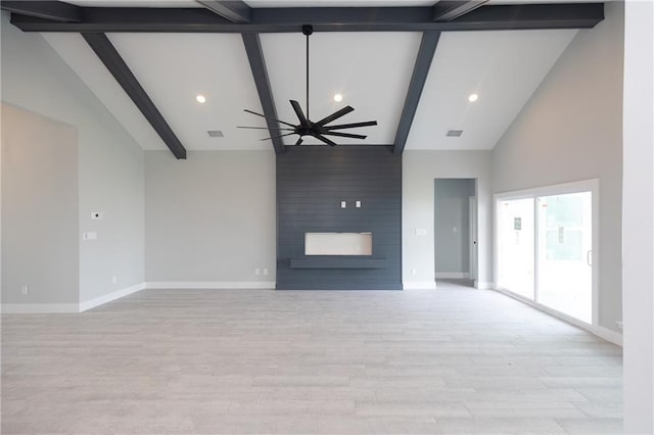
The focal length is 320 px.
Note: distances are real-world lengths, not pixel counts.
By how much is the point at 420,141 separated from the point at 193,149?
16.3 ft

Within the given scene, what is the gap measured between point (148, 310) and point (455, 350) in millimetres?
4757

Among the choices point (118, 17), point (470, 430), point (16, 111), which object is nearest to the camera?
point (470, 430)

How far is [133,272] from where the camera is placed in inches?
265

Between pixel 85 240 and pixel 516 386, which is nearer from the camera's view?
pixel 516 386

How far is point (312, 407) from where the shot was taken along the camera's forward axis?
8.69 ft

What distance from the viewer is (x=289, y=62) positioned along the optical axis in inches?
199

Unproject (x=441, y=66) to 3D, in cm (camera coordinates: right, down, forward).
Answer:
(183, -240, 512)

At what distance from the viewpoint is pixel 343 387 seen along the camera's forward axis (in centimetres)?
294

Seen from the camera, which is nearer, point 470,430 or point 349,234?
point 470,430

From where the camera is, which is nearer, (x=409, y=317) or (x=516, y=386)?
(x=516, y=386)

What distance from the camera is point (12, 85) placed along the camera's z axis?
14.2ft

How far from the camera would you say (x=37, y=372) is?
325 centimetres

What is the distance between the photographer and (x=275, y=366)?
3363mm

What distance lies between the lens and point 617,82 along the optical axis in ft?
12.7

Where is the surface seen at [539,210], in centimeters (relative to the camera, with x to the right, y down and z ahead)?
(360, -11, 546)

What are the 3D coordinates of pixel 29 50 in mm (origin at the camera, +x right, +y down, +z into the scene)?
(-4171, -2340, 4508)

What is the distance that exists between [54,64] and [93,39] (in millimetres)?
913

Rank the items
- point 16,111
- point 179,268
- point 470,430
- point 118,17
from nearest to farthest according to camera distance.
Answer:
point 470,430 < point 118,17 < point 16,111 < point 179,268

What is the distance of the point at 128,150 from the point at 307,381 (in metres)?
6.05

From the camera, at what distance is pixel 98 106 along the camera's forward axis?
5777mm

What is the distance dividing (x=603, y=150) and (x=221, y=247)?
677 cm

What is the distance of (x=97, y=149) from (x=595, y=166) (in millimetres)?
7812
